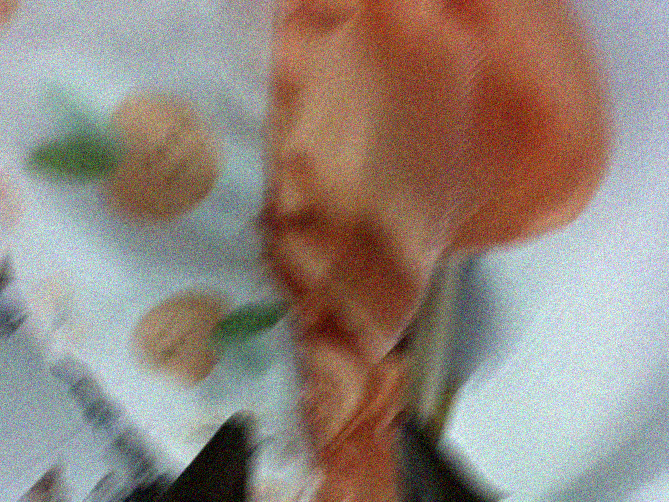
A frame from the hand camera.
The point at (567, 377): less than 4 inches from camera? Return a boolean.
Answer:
false
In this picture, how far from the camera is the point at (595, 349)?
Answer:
Around 7.5 inches.
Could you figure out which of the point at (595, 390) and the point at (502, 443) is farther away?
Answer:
That would be the point at (502, 443).
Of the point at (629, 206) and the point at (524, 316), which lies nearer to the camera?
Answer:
That would be the point at (629, 206).
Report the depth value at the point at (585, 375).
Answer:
Looks like 7.8 inches.
